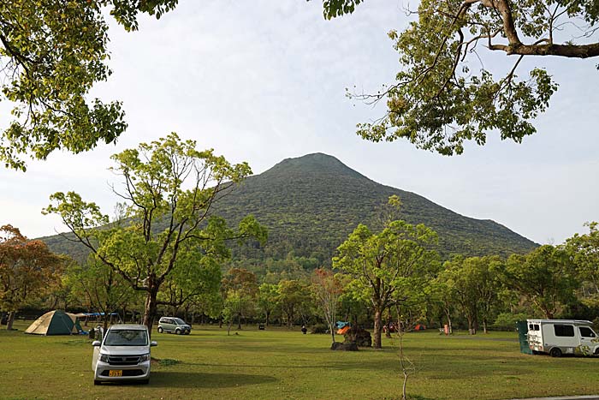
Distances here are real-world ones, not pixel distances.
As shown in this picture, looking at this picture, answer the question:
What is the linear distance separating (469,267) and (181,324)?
101 ft

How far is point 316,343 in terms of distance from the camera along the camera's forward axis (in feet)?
104

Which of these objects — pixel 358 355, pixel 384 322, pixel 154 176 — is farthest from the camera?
pixel 384 322

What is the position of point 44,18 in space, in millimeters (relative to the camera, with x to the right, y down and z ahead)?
(-3995, -2847, 6750)

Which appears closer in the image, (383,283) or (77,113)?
(77,113)

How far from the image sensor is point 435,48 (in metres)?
9.32

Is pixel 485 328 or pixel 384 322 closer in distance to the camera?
pixel 384 322

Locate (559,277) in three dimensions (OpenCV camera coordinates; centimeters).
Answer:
(2128, 631, 3525)

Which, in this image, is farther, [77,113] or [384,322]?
[384,322]

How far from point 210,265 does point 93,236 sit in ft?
16.2

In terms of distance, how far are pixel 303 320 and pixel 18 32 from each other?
6380 cm

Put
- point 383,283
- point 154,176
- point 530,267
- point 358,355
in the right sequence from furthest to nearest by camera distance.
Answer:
point 530,267 → point 383,283 → point 358,355 → point 154,176

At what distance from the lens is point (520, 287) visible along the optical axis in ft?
123

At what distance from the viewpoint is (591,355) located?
2183 cm

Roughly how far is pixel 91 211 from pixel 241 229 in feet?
19.5

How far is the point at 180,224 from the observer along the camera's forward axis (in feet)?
58.9

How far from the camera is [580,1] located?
726cm

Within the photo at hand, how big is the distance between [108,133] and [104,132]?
0.05 metres

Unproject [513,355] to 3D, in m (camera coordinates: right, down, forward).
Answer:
(11.07, 8.03, 22.30)

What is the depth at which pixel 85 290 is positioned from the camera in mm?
27984

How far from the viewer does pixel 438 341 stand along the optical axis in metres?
35.1

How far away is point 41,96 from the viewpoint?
275 inches

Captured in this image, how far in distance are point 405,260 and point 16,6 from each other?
24.6m
